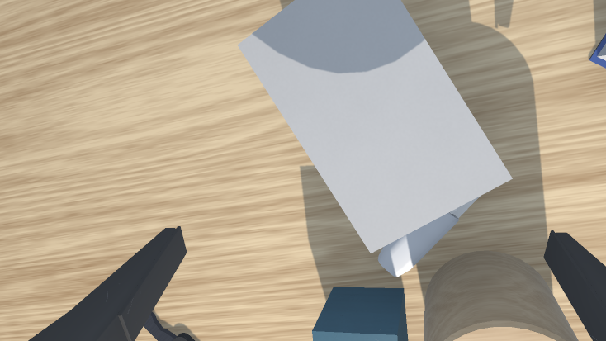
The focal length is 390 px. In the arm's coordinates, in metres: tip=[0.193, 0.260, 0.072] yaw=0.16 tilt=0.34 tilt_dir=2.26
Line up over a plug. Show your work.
Plug: at (418, 243)
Going straight down, the gripper lands at: (363, 239)
Offset right in the image ≈ 0.016 m
Offset up in the image ≈ -0.016 m
Image right, in the arm's axes = (cos(yaw), sin(yaw)) = (cos(0.16), sin(0.16)) = (0.987, 0.159)
Image up, in the arm's axes = (-sin(yaw), cos(yaw)) = (-0.159, 0.987)
Move = offset right · image right + offset up · image up = 0.016 · (0.987, 0.159) + (-0.016) · (-0.159, 0.987) = (0.018, -0.013) m
New position = tip + move = (0.193, 0.260) + (0.018, -0.013) = (0.211, 0.247) m
Distance to move = √(0.018² + (-0.013)²) = 0.022 m
Lined up to begin with (within 0.02 m)? 0.022 ≥ 0.02, so no
